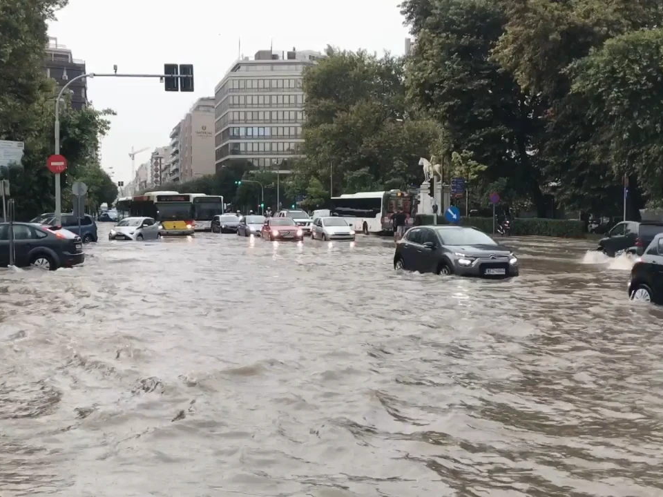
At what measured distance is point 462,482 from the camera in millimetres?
5555

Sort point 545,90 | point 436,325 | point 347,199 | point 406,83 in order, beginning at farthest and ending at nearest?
point 347,199 > point 406,83 > point 545,90 > point 436,325

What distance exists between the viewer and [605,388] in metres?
8.46

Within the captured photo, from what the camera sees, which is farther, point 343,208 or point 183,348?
point 343,208

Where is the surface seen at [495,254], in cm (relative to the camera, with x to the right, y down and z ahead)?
(367, 13, 1946)

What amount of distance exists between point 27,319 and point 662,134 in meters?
29.3

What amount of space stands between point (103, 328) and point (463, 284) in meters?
8.49

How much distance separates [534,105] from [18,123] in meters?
28.4

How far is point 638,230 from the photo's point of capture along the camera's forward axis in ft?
93.1

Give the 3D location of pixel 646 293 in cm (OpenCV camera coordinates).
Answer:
(526, 76, 1461)

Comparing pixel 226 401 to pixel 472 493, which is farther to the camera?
pixel 226 401

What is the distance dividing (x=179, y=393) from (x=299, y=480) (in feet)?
9.18

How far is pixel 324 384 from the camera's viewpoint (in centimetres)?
864

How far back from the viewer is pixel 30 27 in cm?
4018

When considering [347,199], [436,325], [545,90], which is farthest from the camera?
[347,199]

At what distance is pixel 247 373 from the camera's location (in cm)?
905

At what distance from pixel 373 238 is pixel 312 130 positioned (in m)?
30.5

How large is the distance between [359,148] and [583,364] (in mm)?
65528

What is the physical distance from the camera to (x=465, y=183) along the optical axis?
177 feet

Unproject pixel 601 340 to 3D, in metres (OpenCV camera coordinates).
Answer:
(3.53, 1.21, 11.39)

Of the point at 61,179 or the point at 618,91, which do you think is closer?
the point at 618,91

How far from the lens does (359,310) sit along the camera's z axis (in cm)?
1440

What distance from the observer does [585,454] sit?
6230mm
